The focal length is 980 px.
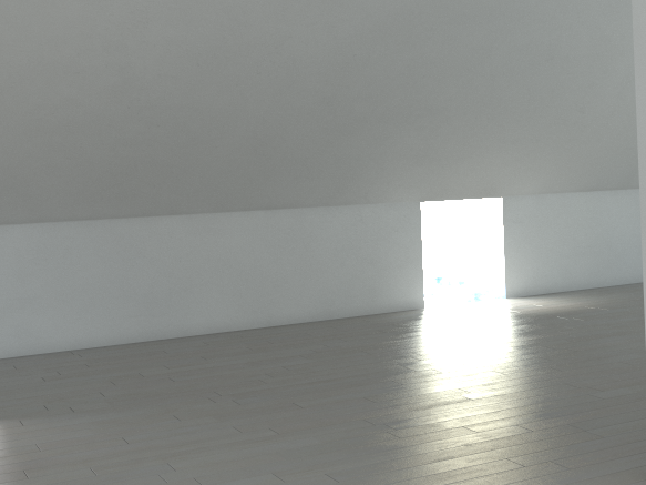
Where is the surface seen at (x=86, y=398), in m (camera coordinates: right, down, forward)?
(-1.29, 0.85, 5.59)

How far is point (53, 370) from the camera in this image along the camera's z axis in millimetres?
6467

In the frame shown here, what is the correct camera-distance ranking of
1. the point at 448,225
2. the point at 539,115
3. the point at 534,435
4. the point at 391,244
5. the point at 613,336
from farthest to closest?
the point at 448,225, the point at 391,244, the point at 539,115, the point at 613,336, the point at 534,435

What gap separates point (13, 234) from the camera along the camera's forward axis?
695 cm

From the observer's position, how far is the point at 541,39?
269 inches

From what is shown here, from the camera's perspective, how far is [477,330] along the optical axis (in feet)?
23.5

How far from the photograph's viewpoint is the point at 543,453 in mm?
4119

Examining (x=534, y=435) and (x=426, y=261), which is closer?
(x=534, y=435)

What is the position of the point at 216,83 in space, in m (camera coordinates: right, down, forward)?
(-0.68, -1.01, 6.27)

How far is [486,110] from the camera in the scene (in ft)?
24.3

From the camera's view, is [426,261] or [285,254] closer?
[285,254]

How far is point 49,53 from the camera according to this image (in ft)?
18.5

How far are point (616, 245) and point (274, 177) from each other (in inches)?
147

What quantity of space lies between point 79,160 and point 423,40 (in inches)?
94.8

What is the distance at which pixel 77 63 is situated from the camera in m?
5.77

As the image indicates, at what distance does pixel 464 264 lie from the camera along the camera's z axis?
21814mm

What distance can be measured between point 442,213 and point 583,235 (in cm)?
1269

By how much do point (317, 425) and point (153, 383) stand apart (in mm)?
1494

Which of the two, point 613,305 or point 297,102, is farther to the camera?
point 613,305

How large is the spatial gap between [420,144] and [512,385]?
8.82ft

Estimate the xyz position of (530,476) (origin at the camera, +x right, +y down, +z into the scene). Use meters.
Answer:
(0.80, 0.90, 3.84)

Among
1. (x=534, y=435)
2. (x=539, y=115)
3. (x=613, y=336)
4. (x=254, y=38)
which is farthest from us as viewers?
(x=539, y=115)

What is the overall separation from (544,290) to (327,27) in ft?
12.7
